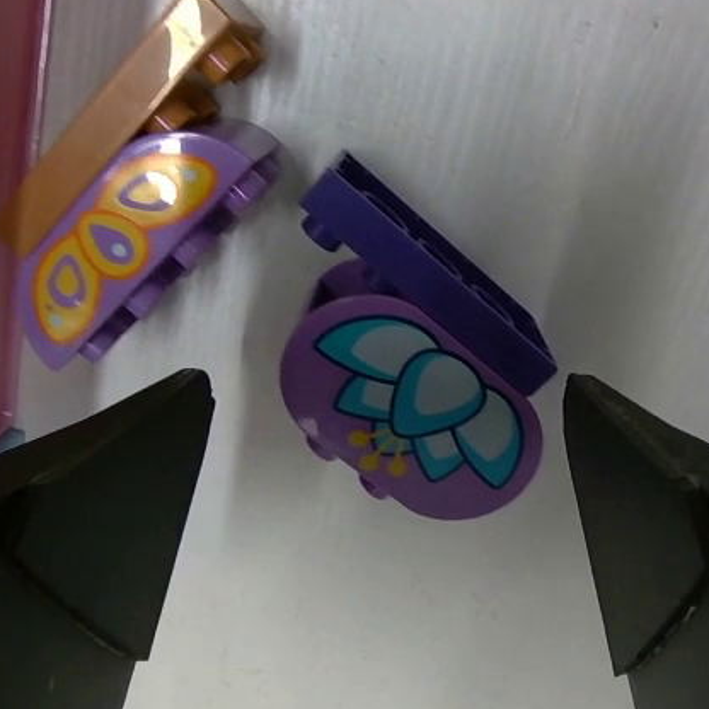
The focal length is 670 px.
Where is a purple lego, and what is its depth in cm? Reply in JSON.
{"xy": [172, 191], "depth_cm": 12.8}
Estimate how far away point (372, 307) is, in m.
0.136
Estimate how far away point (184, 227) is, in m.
0.131
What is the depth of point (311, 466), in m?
0.185
